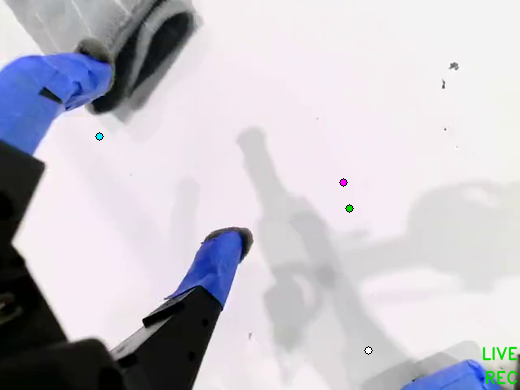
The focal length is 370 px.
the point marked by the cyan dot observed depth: 29.1 cm
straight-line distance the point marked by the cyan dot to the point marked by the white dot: 24.5 cm
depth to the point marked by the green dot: 18.6 cm
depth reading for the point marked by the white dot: 19.2 cm
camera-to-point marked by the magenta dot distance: 18.5 cm
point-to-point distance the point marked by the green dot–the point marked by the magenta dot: 1.4 cm
